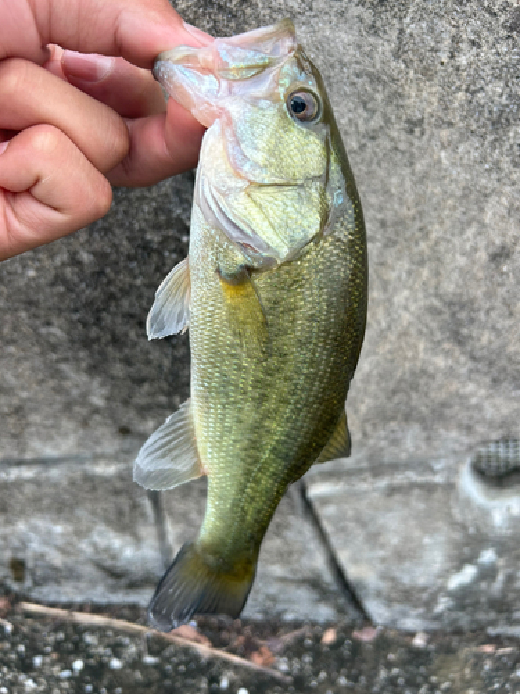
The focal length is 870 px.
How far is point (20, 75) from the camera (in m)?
0.334
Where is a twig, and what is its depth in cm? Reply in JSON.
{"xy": [147, 630], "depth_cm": 55.6}
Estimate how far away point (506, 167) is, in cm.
42.6
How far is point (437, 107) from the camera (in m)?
0.415
